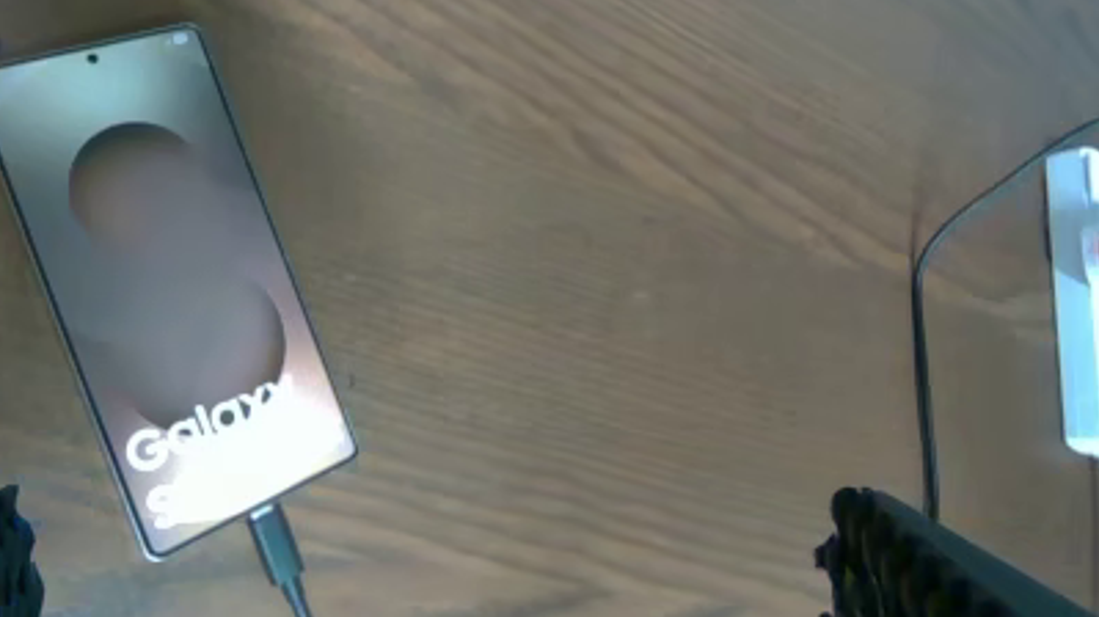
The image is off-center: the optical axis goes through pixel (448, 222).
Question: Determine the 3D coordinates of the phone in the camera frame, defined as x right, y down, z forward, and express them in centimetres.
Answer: (-11.1, -3.2, 28.8)

